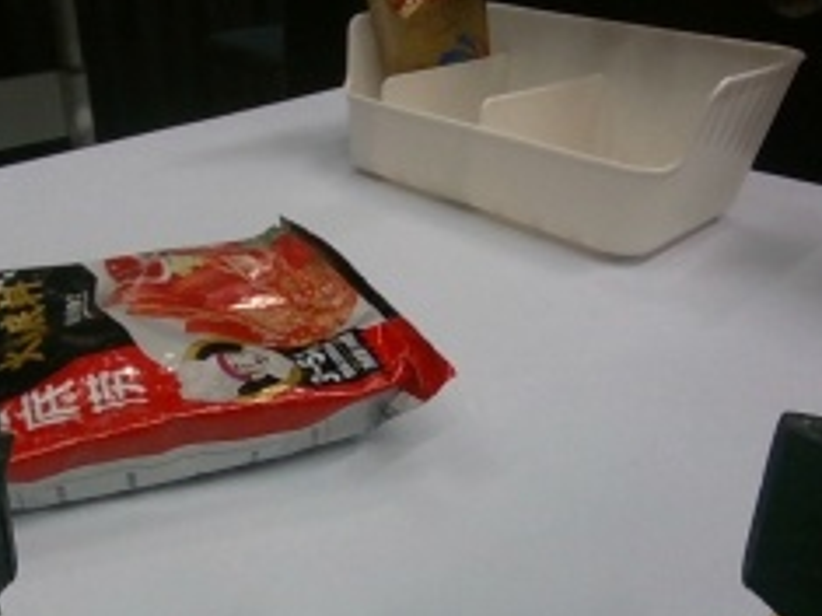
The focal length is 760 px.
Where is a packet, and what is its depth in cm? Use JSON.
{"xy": [169, 365], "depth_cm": 24.9}
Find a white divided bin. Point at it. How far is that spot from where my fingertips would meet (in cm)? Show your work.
Where the fingertips would meet: pixel (373, 460), depth ≈ 11.4 cm
White divided bin: pixel (589, 134), depth ≈ 49.6 cm
Ahead = object depth - fingertip depth = 49.6 - 11.4 = 38.2 cm
Right of the fingertips ≈ 17.4 cm
Down from the fingertips ≈ -18.8 cm
Total distance = sqrt(ahead^2 + right^2 + down^2) = sqrt(38.2^2 + 17.4^2 + (-18.8)^2) = 46.0 cm
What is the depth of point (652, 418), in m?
0.290
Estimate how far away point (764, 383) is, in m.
0.311
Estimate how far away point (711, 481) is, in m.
0.261
